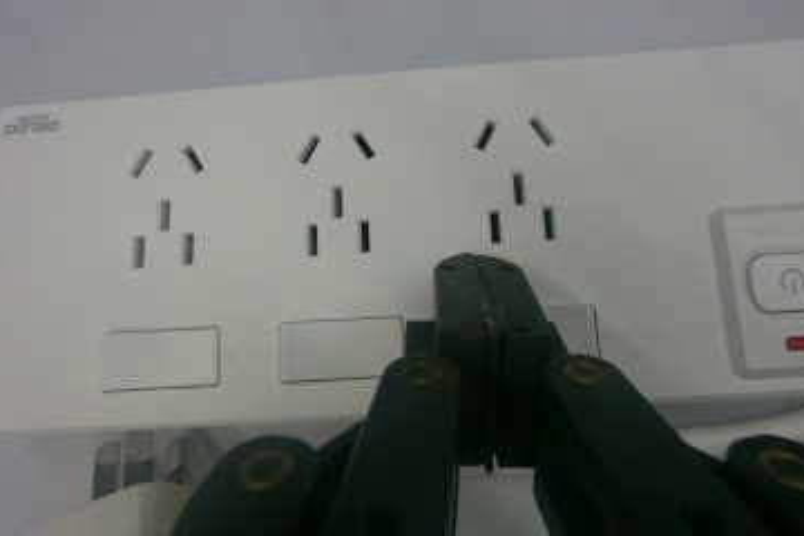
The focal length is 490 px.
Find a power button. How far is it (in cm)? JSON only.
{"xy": [793, 284], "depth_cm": 10.7}
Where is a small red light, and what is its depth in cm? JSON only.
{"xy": [796, 342], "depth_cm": 10.5}
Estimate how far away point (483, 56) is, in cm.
14.8
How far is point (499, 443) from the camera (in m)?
0.079
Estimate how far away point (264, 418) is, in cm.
11.2
